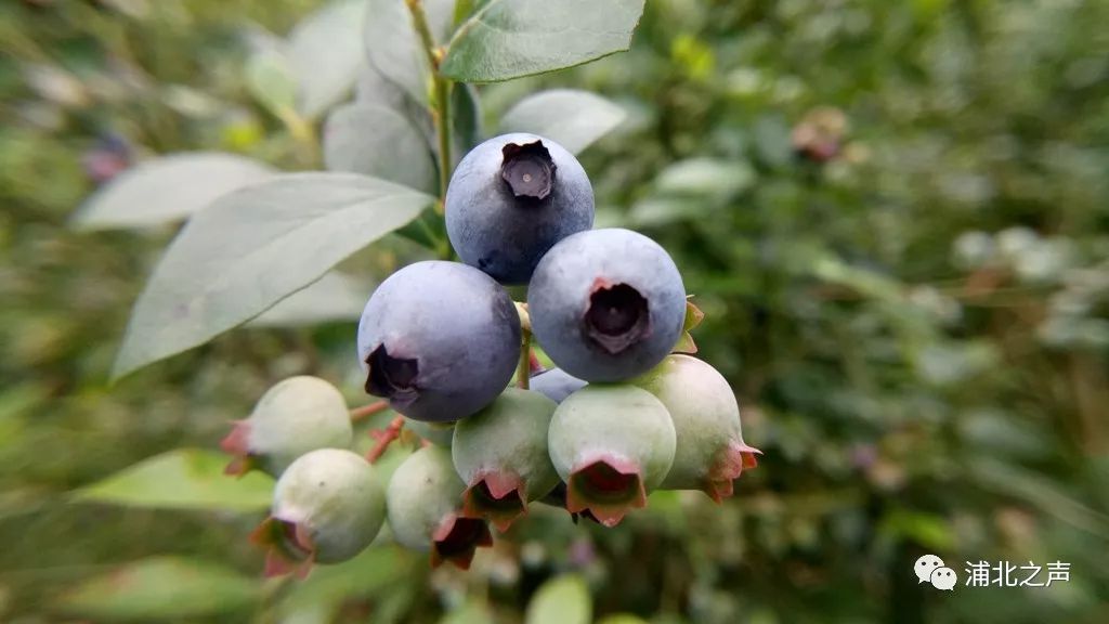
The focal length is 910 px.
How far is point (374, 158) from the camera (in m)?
0.119
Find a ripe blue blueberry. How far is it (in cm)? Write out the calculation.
Location: (438, 341)
Opposite edges: (366, 376), (513, 304)
Apparent size = sqrt((513 - 366)**2 + (376 - 304)**2) = 164 px
Actual size ~ 1.5 cm
Distance from the camera = focal length * actual size / apparent size = 910 * 1.5 / 164 = 8.3 cm
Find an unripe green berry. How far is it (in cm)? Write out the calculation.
Location: (701, 426)
Opposite edges: (676, 354), (726, 496)
Apparent size = sqrt((726 - 676)**2 + (496 - 354)**2) = 151 px
Actual size ~ 1.5 cm
Distance from the camera = focal length * actual size / apparent size = 910 * 1.5 / 151 = 9.0 cm
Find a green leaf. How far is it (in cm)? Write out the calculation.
Location: (258, 256)
Opposite edges: (116, 362), (390, 182)
Apparent size = sqrt((390 - 116)**2 + (362 - 182)**2) = 328 px
Actual size ~ 3.6 cm
Distance from the camera = focal length * actual size / apparent size = 910 * 3.6 / 328 = 10.0 cm
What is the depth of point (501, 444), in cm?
8.6
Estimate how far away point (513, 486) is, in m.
0.087
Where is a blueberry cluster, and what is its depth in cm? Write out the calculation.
Location: (473, 365)
Opposite edges: (257, 534), (678, 281)
Apparent size = sqrt((678 - 257)**2 + (534 - 281)**2) = 491 px
Actual size ~ 4.7 cm
Distance from the camera = focal length * actual size / apparent size = 910 * 4.7 / 491 = 8.7 cm
